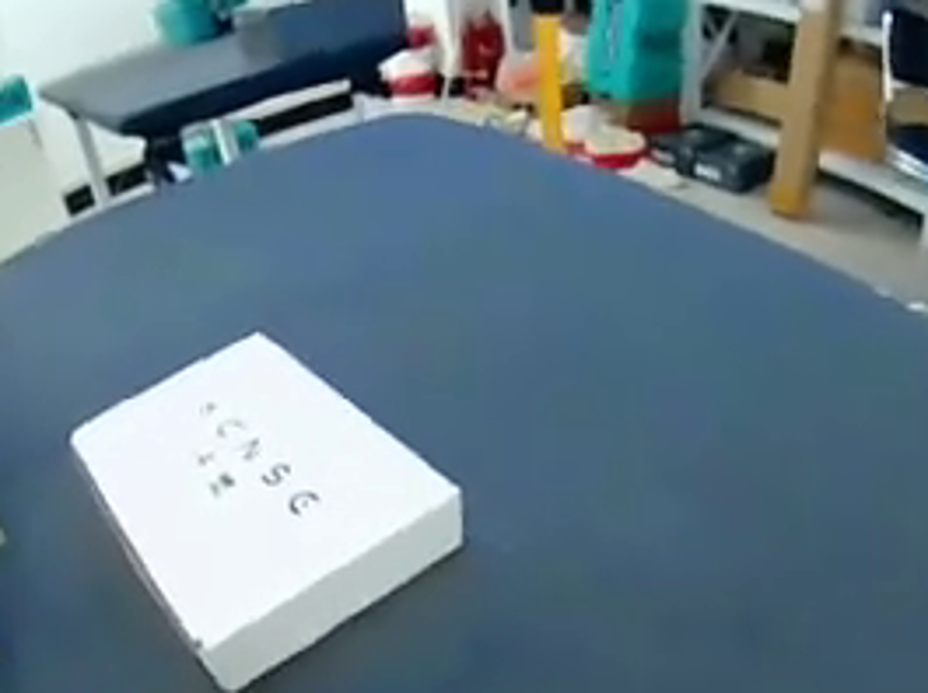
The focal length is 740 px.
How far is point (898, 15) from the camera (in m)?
1.087
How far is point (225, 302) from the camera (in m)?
0.602
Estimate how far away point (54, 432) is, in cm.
49.4
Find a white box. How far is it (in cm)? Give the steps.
Position in the image: (274, 512)
Endpoints: (142, 570), (369, 424)
Size in pixels = sqrt((369 - 142)**2 + (570 - 424)**2) = 270 px
True size ~ 14.2 cm
Distance from the camera = focal length * true size / size in pixels = 740 * 14.2 / 270 = 38.9 cm
